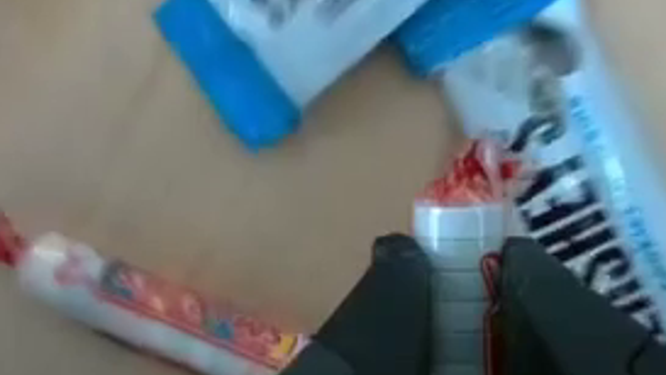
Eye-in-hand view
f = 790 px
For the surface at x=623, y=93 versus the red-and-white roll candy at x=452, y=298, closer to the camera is the red-and-white roll candy at x=452, y=298.
